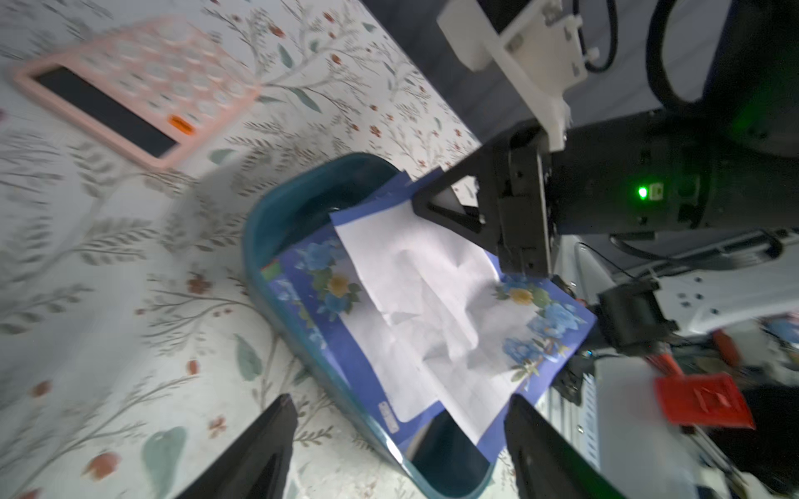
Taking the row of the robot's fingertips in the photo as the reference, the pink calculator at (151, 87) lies above it.
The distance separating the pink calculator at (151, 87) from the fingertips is 10.6 inches.
